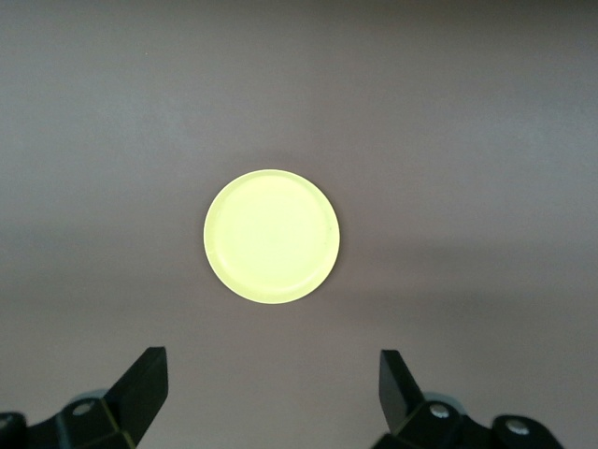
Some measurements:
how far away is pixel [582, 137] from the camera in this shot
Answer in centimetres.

47.7

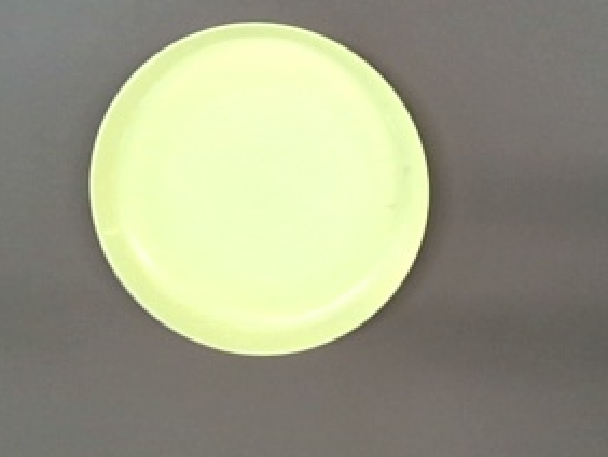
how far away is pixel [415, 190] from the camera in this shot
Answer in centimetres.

45.7

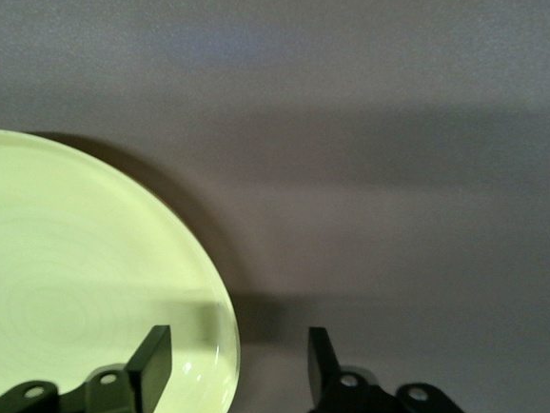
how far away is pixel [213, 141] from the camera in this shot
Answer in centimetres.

15.0

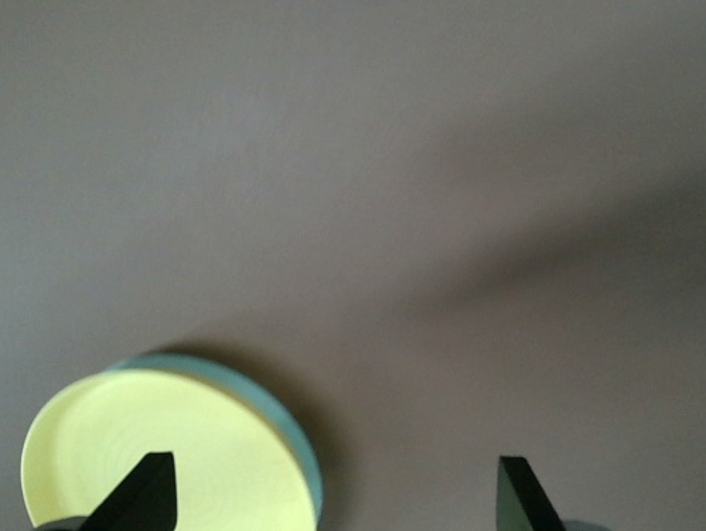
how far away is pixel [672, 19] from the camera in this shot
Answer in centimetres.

24.1

